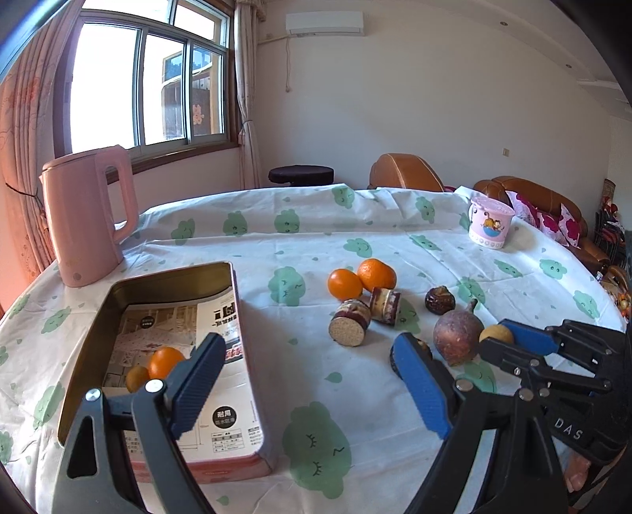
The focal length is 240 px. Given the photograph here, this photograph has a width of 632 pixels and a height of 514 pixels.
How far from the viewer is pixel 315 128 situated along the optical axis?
2.176 metres

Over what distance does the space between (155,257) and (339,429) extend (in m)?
0.364

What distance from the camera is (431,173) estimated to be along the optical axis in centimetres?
124.1

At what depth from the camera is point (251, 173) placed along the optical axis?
2.193m

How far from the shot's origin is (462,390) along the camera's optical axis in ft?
0.211

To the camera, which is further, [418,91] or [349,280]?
[418,91]

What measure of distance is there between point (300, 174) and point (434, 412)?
2076 millimetres

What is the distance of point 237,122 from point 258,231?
2.146m

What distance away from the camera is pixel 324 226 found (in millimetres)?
420

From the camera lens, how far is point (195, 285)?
24.6 cm

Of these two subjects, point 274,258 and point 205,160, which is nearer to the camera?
point 274,258

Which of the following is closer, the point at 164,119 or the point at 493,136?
the point at 164,119

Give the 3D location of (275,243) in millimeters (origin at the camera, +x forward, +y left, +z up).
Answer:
(380, 54, 43)

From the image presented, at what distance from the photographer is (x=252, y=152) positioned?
210.6 centimetres

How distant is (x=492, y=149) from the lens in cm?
186.5

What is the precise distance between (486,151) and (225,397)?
9.943 feet

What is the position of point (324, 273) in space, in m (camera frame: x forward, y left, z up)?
(0.305, -0.019, -0.004)

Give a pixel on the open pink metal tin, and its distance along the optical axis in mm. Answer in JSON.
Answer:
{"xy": [214, 369], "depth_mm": 94}
